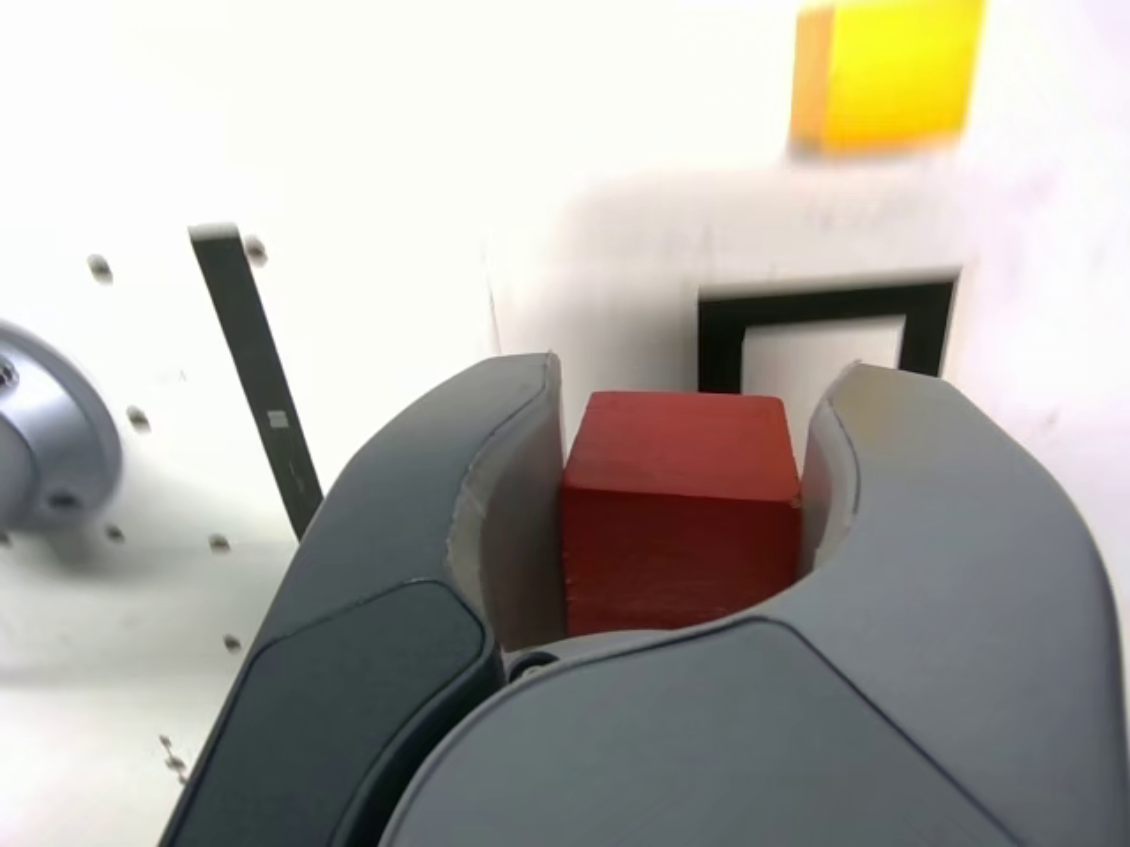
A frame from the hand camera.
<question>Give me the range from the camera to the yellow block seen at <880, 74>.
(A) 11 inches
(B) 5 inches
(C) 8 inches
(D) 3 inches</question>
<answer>C</answer>
